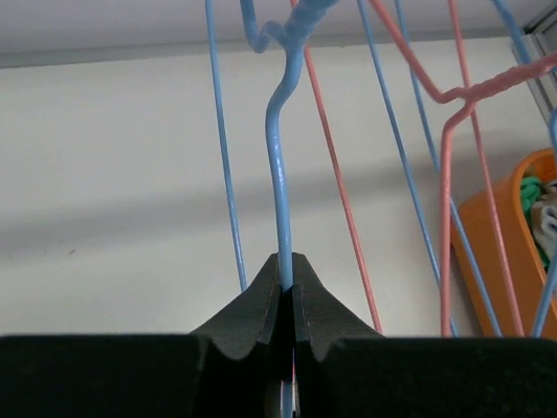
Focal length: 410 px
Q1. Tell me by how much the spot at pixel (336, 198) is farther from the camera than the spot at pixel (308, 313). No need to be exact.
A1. 0.50 meters

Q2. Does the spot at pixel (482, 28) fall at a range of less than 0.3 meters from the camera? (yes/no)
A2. no

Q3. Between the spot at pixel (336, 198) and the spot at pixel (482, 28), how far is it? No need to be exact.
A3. 0.49 meters

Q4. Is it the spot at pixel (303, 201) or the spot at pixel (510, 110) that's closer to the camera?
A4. the spot at pixel (303, 201)

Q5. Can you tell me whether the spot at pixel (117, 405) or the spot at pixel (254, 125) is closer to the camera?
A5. the spot at pixel (117, 405)

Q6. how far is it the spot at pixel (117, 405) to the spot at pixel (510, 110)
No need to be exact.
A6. 0.84 meters

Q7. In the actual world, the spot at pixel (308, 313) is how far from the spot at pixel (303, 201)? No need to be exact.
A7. 0.49 meters

